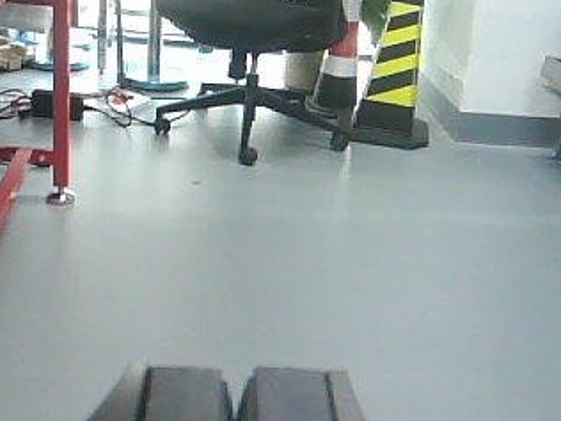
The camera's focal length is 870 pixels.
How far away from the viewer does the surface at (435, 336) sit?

6.1 ft

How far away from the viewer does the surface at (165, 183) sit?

8.2 ft

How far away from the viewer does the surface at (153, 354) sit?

5.5 ft

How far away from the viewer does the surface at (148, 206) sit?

7.7 ft

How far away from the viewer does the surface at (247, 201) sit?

8.1 ft

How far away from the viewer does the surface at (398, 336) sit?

6.1 ft

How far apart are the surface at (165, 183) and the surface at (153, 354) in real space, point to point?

3.0 ft

